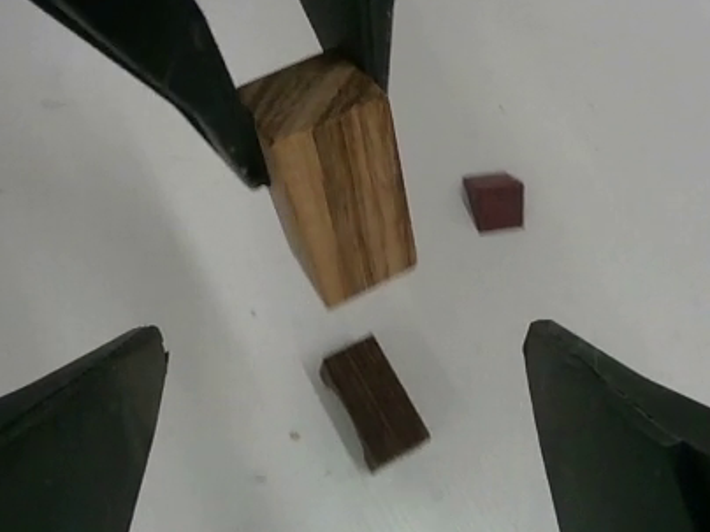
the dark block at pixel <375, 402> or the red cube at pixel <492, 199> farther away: the red cube
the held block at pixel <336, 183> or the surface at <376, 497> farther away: the surface at <376, 497>
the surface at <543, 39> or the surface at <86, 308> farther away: the surface at <543, 39>
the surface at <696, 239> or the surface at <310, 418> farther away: the surface at <696, 239>
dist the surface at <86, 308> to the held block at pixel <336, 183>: 25cm
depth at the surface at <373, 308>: 39cm
